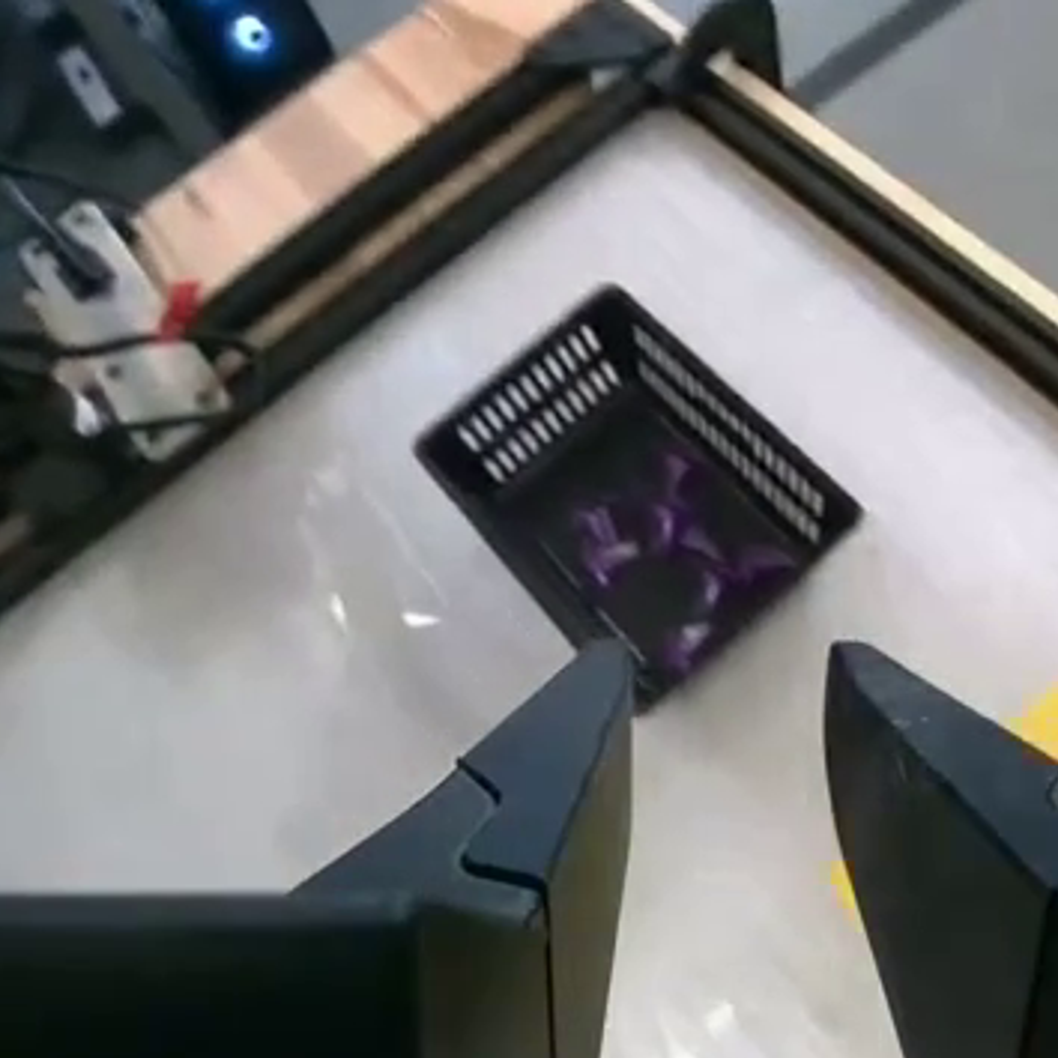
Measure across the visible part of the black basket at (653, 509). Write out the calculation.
True size: about 14.8 cm
Opposite edges: (507, 365), (757, 615)
Size in the image = sqrt((757 - 507)^2 + (615 - 365)^2) = 354 px
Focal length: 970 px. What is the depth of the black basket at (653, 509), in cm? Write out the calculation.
Depth = focal length * true size / size in the image = 970 * 14.8 / 354 = 40.6 cm
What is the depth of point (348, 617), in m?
0.44
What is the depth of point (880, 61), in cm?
162.9
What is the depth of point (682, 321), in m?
0.47
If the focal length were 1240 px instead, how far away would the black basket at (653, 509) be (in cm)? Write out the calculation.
Depth = focal length * true size / size in the image = 1240 * 14.8 / 354 = 51.8 cm
